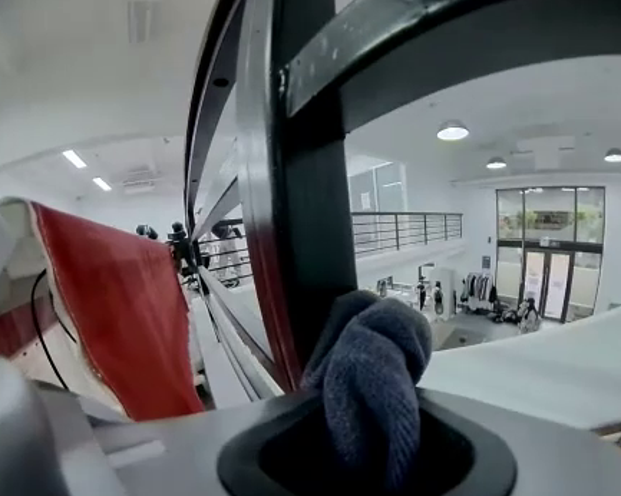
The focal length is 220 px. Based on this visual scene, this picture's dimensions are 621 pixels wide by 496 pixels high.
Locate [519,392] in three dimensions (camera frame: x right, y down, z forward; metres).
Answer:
(1.470, 1.042, 0.877)

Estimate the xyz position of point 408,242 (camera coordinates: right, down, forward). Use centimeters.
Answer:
(243.4, -17.5, 513.3)

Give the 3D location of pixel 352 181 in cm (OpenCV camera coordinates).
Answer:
(117.8, -202.3, 643.3)

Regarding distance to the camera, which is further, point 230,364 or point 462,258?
point 462,258

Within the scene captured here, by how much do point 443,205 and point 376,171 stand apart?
249.0 cm

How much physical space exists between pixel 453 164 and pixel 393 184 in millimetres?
2641

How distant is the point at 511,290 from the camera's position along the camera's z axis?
5.069m

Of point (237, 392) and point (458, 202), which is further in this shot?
point (458, 202)

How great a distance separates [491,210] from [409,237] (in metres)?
3.609

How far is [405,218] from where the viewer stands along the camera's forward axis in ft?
16.545

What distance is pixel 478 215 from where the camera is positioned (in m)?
5.812

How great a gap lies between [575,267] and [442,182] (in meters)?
4.935

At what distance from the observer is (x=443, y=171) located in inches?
226.15

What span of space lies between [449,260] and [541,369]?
6.974m

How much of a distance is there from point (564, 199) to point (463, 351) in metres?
6.621

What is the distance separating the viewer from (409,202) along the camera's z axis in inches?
196.80

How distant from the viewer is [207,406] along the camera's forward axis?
2.939ft

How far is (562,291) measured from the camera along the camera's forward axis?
11.733ft

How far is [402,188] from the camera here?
16.272 ft

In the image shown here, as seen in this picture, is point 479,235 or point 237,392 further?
point 479,235

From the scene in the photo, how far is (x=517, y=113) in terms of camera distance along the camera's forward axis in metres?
3.064

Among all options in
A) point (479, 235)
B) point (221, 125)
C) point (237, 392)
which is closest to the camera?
point (237, 392)

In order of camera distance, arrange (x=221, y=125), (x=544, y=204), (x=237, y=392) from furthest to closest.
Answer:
(x=544, y=204), (x=221, y=125), (x=237, y=392)
